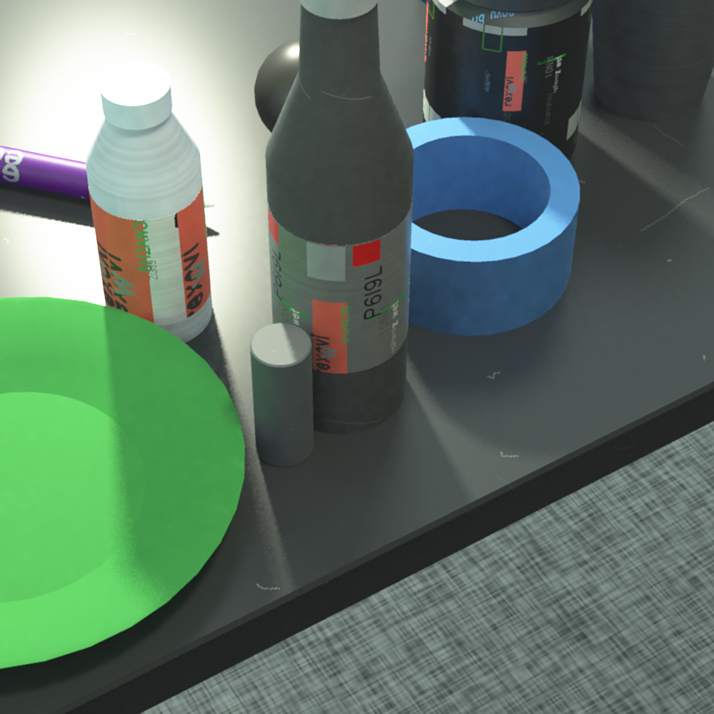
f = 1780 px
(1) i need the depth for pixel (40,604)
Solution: 72.3cm.
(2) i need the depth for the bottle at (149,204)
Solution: 76.7cm.
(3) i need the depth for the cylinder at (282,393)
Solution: 74.7cm.
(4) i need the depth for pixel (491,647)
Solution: 161.2cm.
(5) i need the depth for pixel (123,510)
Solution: 76.0cm.
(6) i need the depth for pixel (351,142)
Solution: 68.5cm.
